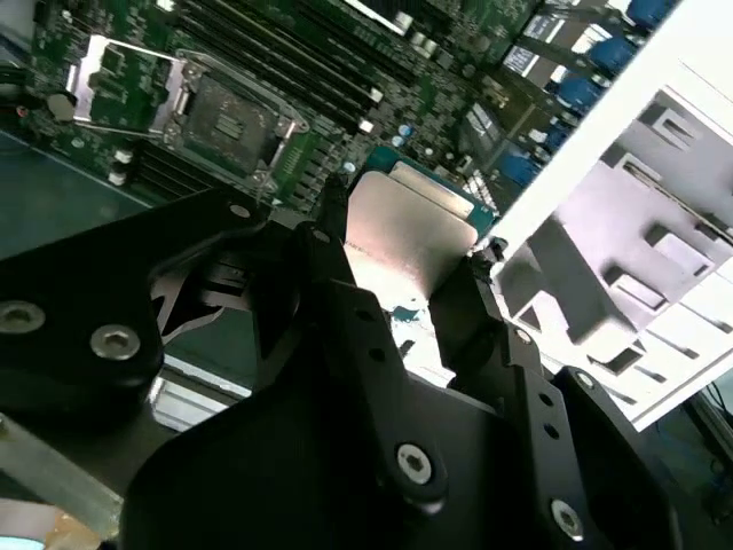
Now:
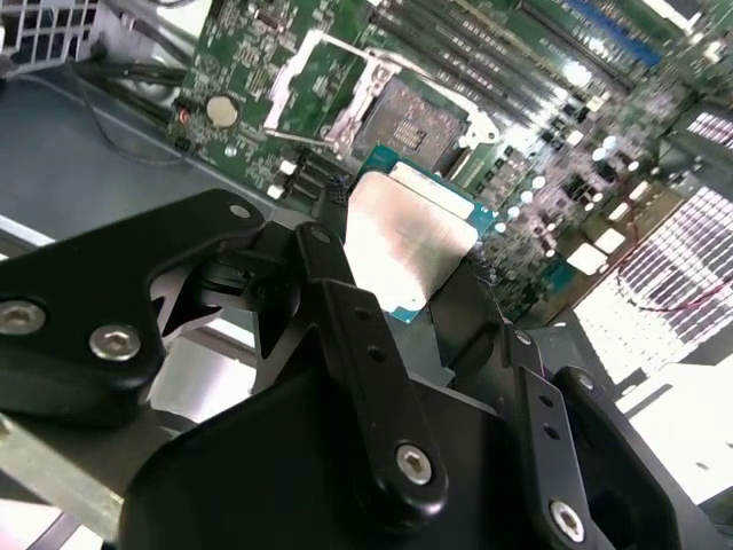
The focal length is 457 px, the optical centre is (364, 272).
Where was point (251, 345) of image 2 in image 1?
hidden
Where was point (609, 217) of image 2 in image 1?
hidden
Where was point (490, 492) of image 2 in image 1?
on the gripper
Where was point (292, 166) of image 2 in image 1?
[127, 156]
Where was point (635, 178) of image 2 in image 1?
[435, 162]
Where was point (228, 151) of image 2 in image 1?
[76, 143]
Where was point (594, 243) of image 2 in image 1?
hidden
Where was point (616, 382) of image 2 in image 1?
hidden
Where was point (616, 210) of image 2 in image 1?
hidden
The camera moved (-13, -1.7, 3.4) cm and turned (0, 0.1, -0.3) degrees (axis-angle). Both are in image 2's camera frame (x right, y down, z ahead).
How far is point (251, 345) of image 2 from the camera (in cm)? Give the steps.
Same point in image 1: hidden, so can't triangulate
Estimated depth ≈ 21.0 cm
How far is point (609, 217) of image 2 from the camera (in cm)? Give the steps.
Same point in image 1: hidden, so can't triangulate
Estimated depth ≈ 31.1 cm
